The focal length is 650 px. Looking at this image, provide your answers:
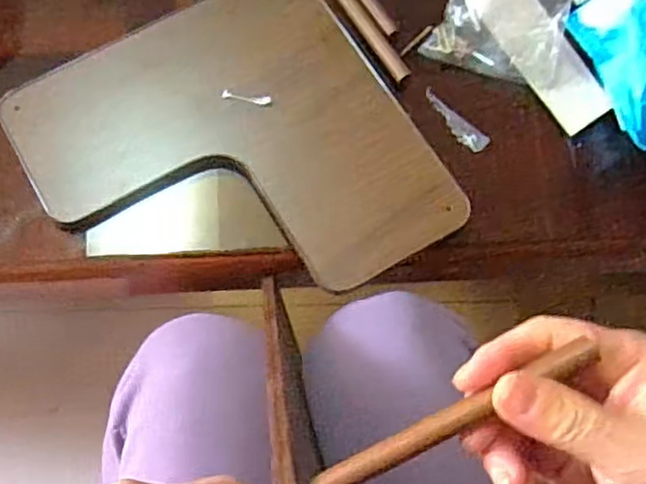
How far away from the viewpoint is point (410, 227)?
469 millimetres

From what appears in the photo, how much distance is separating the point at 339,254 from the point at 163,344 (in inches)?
5.43

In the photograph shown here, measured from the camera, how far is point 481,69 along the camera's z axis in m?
0.524

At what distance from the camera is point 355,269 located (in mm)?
458

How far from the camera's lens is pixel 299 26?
51.3cm

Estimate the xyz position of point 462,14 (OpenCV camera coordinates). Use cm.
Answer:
(9.9, -16.5, 51.6)

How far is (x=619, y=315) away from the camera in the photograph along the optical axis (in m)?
0.743

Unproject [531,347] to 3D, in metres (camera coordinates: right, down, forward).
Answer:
(0.080, 0.043, 0.262)

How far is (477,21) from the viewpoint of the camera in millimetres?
511

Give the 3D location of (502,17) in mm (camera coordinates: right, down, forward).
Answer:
(128, -162, 515)

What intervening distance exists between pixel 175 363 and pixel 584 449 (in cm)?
26.1

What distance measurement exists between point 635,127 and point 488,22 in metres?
0.131

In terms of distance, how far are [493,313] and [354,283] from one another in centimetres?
29.8

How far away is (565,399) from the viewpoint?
0.242 metres

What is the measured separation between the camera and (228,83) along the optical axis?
496mm

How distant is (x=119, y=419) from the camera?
0.415m

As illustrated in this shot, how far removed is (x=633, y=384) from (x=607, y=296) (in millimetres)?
518

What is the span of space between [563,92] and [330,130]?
0.176 m
